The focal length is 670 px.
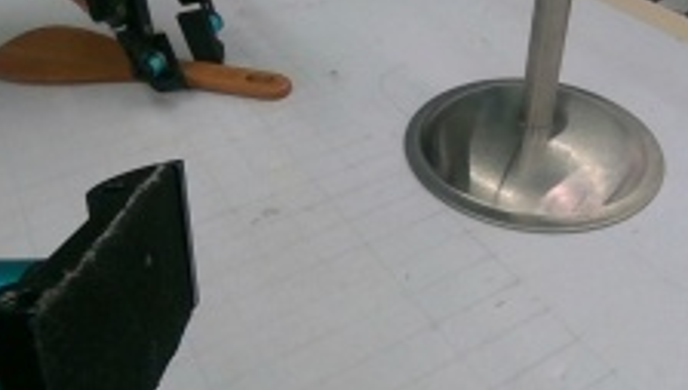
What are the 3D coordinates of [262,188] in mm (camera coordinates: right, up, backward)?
(-44, 4, -368)

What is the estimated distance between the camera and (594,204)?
33.7 cm

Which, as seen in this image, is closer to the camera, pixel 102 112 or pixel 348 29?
pixel 102 112

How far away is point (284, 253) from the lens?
0.328m

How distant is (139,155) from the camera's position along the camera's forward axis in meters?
0.398

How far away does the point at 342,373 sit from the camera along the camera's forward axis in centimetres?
27.3

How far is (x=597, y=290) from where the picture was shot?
0.981ft

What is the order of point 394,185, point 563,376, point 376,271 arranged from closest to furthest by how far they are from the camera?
point 563,376, point 376,271, point 394,185

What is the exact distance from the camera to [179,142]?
407 mm

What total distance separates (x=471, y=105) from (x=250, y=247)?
16.6 centimetres

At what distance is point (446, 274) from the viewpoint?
0.311 meters

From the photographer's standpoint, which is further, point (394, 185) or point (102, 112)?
point (102, 112)

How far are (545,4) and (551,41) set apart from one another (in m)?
0.020

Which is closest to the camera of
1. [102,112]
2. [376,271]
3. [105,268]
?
[105,268]

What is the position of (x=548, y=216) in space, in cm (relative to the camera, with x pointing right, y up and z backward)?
(10.3, -1.1, -33.2)

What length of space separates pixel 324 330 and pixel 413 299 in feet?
0.140

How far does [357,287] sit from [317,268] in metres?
0.023

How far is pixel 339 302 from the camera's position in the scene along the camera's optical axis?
0.302 metres

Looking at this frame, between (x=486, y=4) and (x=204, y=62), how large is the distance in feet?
0.787

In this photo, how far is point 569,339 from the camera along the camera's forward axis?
0.279m

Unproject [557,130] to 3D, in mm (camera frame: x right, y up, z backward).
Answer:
(125, 38, -383)

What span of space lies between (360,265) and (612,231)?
0.127 m

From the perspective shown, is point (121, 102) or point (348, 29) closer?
point (121, 102)
